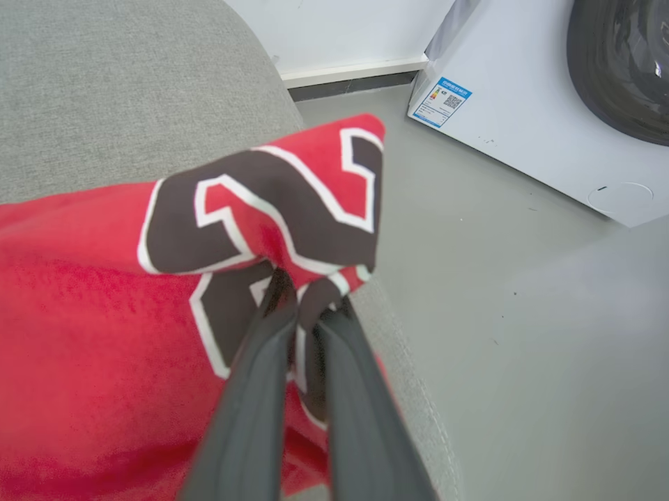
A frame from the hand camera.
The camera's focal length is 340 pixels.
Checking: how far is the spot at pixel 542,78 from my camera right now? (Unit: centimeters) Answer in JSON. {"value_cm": 63.6}
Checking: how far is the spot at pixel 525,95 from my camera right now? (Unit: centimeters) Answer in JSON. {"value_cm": 67.2}
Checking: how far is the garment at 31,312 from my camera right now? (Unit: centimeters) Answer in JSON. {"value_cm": 13.3}
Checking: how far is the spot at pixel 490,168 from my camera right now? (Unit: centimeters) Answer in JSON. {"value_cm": 83.1}
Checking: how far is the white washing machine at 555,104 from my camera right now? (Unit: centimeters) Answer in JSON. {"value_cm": 66.8}
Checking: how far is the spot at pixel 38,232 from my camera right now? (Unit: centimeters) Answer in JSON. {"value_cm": 13.1}
